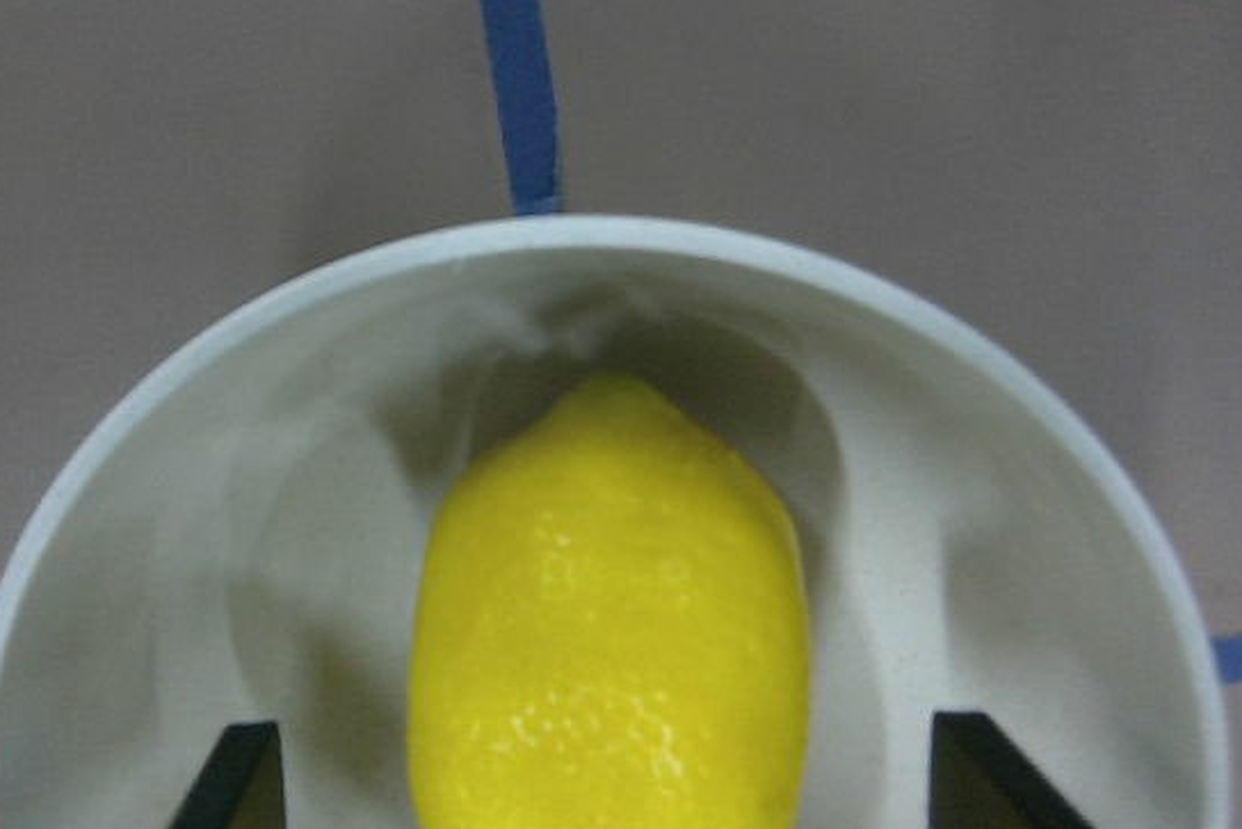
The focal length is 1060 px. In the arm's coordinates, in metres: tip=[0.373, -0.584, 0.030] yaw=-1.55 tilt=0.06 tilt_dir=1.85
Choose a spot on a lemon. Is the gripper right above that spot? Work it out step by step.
Lemon: pixel (608, 663)
Spot straight below the gripper: (598, 740)
Gap right in the image ~ 0.001 m
Gap up in the image ~ 0.021 m
Image right, in the arm's axes = (cos(yaw), sin(yaw)) = (cos(-1.55), sin(-1.55)) = (0.021, -1.000)
Image up, in the arm's axes = (-sin(yaw), cos(yaw)) = (1.000, 0.021)
Move = gap right * image right + gap up * image up = 0.001 * (0.021, -1.000) + 0.021 * (1.000, 0.021) = (0.021, -0.001) m
New position = tip + move = (0.373, -0.584) + (0.021, -0.001) = (0.394, -0.585) m
Length of the move = sqrt(0.021**2 + (-0.001)**2) = 0.021 m
Lined up (within 0.02 m)? 0.021 >= 0.02, so no
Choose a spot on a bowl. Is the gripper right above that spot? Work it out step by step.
Bowl: pixel (131, 565)
Spot straight below the gripper: (598, 740)
Gap right in the image ~ -0.063 m
Gap up in the image ~ 0.033 m
Image right, in the arm's axes = (cos(yaw), sin(yaw)) = (cos(-1.55), sin(-1.55)) = (0.021, -1.000)
Image up, in the arm's axes = (-sin(yaw), cos(yaw)) = (1.000, 0.021)
Move = gap right * image right + gap up * image up = -0.063 * (0.021, -1.000) + 0.033 * (1.000, 0.021) = (0.032, 0.064) m
New position = tip + move = (0.373, -0.584) + (0.032, 0.064) = (0.405, -0.520) m
Length of the move = sqrt(0.032**2 + 0.064**2) = 0.072 m
Lined up (within 0.02 m)? 0.072 >= 0.02, so no
